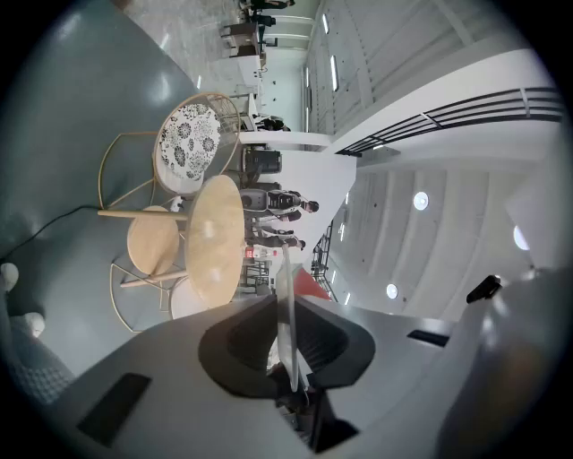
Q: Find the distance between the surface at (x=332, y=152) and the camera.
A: 12.4 feet
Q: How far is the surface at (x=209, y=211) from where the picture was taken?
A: 1.4 feet
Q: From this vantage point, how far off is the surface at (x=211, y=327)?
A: 0.2 feet
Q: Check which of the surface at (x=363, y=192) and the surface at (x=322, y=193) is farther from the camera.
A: the surface at (x=363, y=192)
